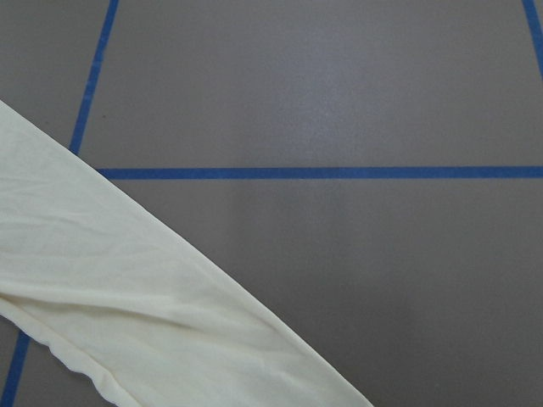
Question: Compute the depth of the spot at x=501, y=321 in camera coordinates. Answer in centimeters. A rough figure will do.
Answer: 26

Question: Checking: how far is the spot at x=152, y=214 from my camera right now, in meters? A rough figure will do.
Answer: 0.31

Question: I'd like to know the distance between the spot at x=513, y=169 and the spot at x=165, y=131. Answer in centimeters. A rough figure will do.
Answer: 28

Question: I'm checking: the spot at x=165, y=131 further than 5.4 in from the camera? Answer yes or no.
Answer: Yes

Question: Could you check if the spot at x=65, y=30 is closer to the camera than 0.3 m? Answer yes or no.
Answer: No

